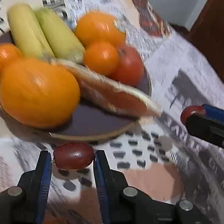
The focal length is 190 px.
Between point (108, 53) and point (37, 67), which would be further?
point (108, 53)

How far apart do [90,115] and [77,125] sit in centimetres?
2.1

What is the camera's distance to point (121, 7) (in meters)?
0.36

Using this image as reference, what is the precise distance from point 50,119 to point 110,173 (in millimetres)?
59

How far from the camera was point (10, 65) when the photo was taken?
117mm

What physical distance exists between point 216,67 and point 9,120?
2.10 metres

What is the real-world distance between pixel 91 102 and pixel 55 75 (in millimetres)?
69

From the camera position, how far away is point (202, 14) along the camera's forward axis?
1.76 m

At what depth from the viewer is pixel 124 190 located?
78mm

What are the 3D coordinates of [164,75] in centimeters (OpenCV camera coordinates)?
(8.3, -5.5, 27.9)

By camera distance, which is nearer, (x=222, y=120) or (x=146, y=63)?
(x=222, y=120)

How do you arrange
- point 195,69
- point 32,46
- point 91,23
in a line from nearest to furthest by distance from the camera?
1. point 32,46
2. point 91,23
3. point 195,69

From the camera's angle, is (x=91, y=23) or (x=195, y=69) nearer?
(x=91, y=23)

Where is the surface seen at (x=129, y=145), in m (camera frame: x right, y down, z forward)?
(0.018, 0.032, 0.180)

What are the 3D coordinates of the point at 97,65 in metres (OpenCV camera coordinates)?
(-0.013, -0.042, 0.168)

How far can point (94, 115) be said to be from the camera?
18.3cm

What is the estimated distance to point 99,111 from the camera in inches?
7.40

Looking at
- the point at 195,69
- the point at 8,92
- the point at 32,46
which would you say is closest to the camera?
the point at 8,92

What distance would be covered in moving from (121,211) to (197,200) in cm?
15.3

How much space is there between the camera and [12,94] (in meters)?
0.11

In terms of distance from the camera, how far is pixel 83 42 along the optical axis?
20.7 centimetres

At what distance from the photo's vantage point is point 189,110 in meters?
0.15

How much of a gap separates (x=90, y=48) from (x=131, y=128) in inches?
3.54
